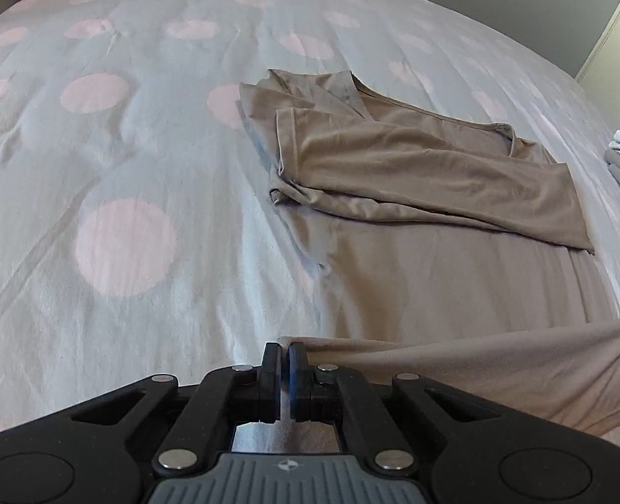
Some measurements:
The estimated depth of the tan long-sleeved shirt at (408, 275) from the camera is 0.267 m.
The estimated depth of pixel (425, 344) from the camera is 0.238 m.
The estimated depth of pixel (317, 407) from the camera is 0.101 m.
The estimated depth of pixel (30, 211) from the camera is 0.208 m.
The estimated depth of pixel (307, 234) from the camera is 0.260 m.
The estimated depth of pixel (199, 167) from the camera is 0.270 m.
